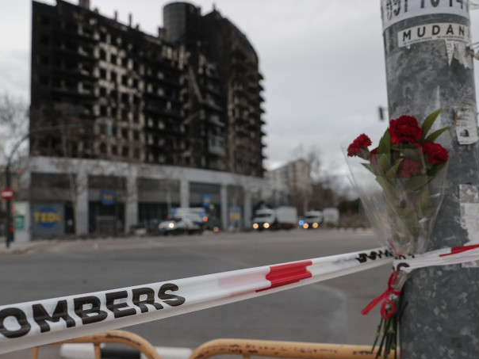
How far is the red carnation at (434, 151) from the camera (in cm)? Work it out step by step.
Opposite edges: (422, 152), (448, 152)
Physical size ≈ 10.1 cm
Size in pixels = 448 − 422 = 26 px
Focal length ≈ 450 px
Distance from the camera = focal length × physical size / size in pixels = 450 × 10.1 / 26 = 174.8 cm
